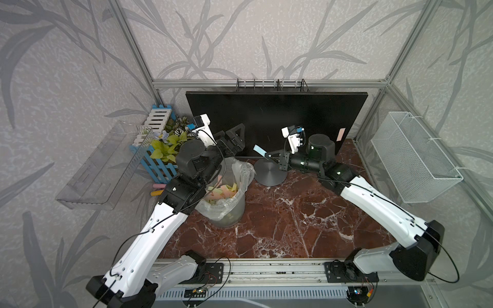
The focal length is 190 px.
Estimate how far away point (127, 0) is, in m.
0.720
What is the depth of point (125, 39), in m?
0.787
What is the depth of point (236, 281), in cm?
74.3
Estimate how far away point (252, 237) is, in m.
0.843
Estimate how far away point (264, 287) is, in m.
0.724
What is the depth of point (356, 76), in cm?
95.9
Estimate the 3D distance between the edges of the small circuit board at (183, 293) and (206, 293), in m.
0.083
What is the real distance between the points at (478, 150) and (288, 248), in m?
0.731
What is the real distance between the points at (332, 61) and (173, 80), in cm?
79.1
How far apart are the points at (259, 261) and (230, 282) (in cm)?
13.8
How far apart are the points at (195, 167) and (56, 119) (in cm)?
45.2
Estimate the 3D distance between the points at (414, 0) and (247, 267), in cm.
123.9
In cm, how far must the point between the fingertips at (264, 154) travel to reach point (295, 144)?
11.3
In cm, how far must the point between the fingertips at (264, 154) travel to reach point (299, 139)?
13.0
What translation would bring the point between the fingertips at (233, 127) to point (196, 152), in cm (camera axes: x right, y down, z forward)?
-5.8, 8.2, -18.1
